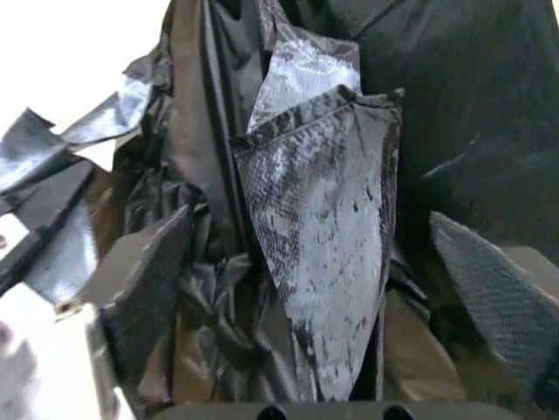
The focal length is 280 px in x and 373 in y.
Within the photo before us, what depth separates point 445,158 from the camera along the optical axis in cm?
19.5

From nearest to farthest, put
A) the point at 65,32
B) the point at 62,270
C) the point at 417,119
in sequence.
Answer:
the point at 62,270 → the point at 417,119 → the point at 65,32

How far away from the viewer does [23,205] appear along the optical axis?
0.120 meters

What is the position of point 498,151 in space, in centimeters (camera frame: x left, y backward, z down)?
(-14.0, -17.7, -2.8)

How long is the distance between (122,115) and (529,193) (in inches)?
9.95

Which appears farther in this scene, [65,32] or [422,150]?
[65,32]

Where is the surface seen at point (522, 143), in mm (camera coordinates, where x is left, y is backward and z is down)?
(-148, -169, -30)

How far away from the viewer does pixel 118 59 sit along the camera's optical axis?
33.6cm

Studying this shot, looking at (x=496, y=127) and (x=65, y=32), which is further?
(x=65, y=32)

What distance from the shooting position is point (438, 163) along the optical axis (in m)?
0.198

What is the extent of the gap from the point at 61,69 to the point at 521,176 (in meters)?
0.492

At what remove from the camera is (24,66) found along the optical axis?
38.8 cm

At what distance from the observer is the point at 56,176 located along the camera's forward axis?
130 millimetres

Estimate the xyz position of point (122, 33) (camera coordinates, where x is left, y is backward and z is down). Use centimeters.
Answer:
(17.5, -32.1, -15.2)

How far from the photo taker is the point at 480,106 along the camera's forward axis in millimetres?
175

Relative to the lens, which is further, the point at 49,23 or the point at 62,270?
the point at 49,23

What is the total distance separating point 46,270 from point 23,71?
0.410 m

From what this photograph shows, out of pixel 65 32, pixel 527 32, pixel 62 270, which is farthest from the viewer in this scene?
pixel 65 32

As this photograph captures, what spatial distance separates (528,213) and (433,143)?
0.064 m

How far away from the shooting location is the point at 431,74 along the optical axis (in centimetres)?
18.3

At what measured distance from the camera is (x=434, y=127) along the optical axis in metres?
0.193

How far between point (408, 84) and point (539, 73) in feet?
0.220

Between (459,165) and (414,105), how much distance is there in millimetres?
44
